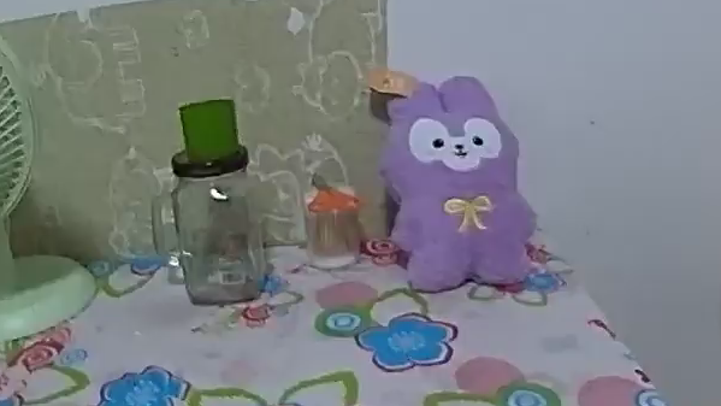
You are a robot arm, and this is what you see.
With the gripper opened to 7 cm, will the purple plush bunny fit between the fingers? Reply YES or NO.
NO

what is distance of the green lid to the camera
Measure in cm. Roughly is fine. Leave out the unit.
67

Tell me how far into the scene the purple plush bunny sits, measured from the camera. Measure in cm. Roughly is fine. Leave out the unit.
69

